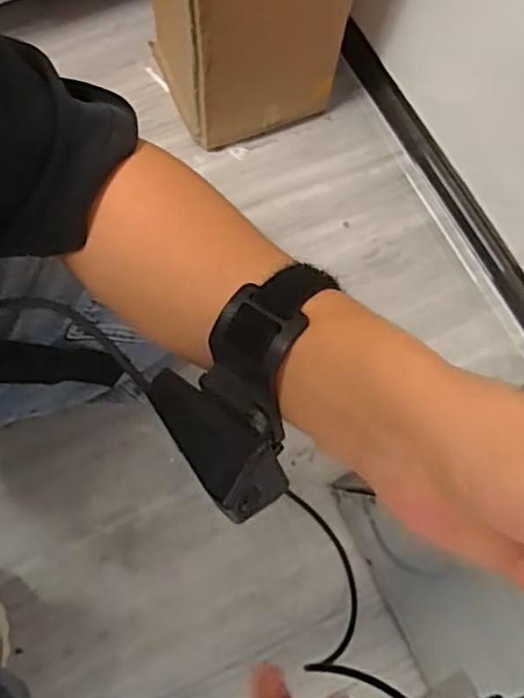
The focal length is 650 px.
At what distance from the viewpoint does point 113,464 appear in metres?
0.842

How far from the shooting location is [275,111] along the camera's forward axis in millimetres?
853

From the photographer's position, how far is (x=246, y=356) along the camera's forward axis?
0.923 ft

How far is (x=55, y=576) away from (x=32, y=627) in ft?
0.197

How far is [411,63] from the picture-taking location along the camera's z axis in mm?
844

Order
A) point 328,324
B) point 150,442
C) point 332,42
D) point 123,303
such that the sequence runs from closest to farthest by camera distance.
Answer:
point 328,324 < point 123,303 < point 332,42 < point 150,442

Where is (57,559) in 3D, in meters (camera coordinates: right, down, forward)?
(-0.246, 0.235, 0.812)

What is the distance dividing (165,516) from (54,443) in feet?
0.541

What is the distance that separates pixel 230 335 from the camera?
28.3cm

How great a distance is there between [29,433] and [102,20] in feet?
2.097

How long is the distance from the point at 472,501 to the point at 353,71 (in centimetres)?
86.3

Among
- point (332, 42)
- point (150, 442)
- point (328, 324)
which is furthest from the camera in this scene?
point (150, 442)

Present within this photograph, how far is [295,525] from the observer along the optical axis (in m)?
0.854

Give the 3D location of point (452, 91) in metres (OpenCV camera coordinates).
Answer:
(0.244, -0.334, 0.820)

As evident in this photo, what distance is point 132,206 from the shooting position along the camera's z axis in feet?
1.016

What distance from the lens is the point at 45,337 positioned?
0.516 meters

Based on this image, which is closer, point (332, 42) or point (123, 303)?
point (123, 303)

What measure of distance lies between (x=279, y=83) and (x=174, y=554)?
23.05 inches

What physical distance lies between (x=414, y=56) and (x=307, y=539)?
2.043 feet

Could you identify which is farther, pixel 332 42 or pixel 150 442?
pixel 150 442

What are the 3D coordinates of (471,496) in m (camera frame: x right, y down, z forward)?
(0.064, 0.043, 0.236)

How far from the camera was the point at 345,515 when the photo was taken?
846mm
